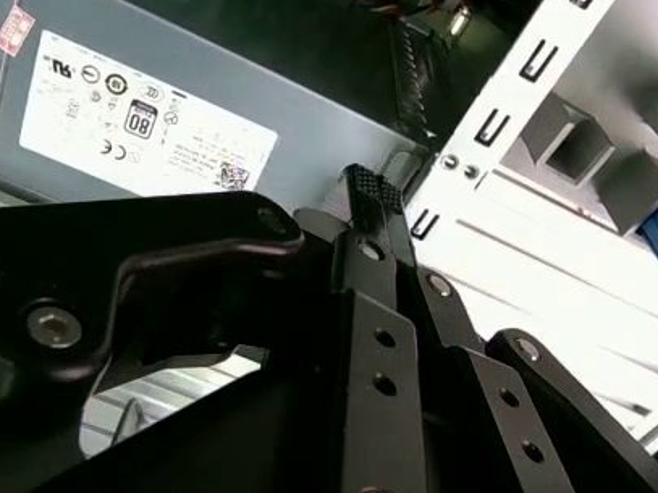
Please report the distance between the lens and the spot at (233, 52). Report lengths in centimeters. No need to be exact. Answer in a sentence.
From where the picture was taken, the spot at (233, 52) is about 19cm away.
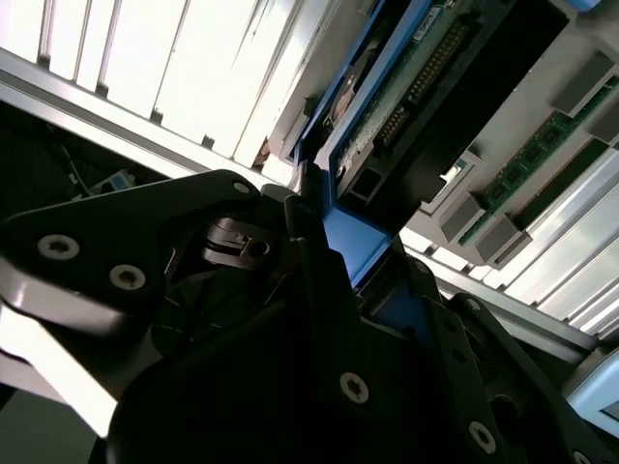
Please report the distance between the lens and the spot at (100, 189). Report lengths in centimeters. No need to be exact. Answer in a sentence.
From where the picture was taken, the spot at (100, 189) is about 122cm away.
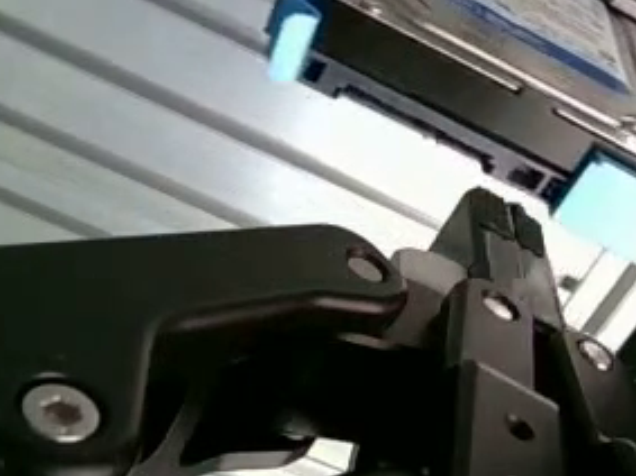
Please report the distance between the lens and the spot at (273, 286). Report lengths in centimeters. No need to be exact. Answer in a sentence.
From where the picture was taken, the spot at (273, 286) is about 10cm away.
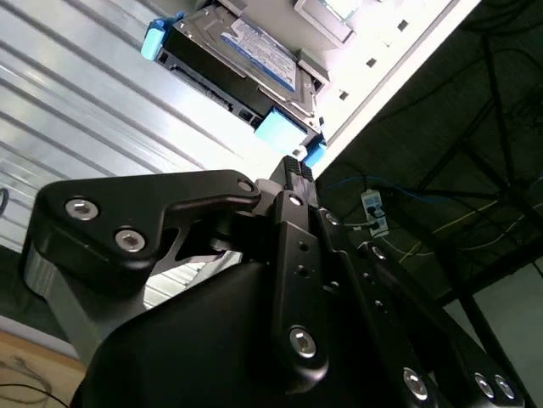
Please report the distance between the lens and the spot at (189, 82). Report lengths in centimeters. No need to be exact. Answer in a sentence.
From where the picture was taken, the spot at (189, 82) is about 19cm away.
